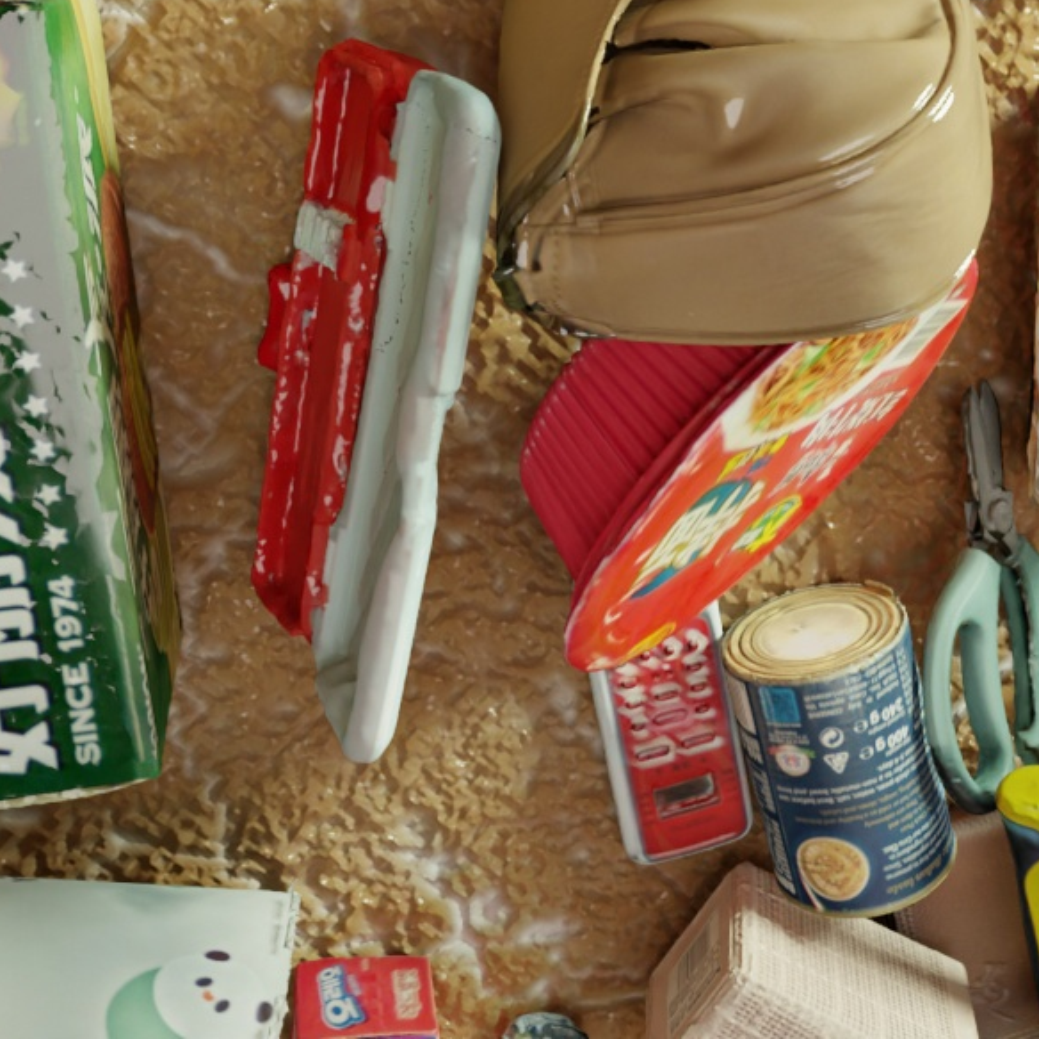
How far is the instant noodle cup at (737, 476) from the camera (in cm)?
55.8
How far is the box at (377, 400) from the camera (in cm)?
51.7
